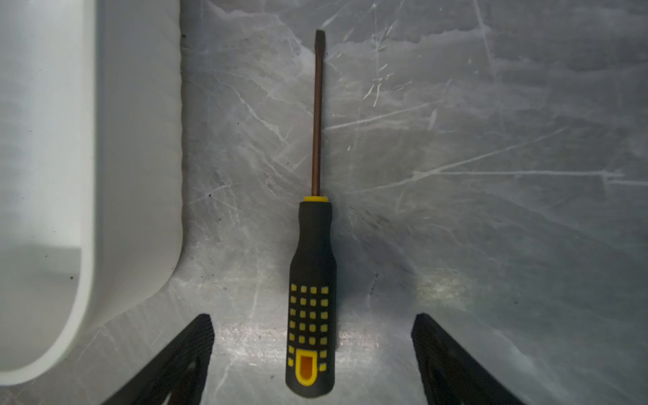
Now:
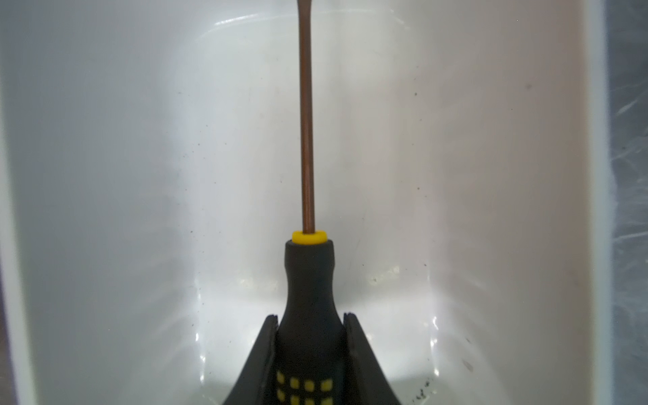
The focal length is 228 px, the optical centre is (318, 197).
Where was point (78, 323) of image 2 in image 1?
out of view
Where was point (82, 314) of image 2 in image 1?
out of view
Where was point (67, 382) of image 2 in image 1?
out of view
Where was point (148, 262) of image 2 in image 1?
out of view
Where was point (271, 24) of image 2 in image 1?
out of view
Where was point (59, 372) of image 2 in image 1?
out of view
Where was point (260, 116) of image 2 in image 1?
[73, 47]
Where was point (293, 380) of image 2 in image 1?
on the gripper
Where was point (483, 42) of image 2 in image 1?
out of view
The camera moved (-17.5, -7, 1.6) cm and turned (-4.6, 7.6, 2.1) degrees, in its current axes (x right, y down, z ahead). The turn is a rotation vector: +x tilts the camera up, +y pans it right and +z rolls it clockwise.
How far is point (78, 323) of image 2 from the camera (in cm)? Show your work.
Same point in image 1: out of view, so can't triangulate
Depth ≈ 7.7 cm
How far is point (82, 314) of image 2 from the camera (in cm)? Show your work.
Same point in image 1: out of view, so can't triangulate
Depth ≈ 7.8 cm
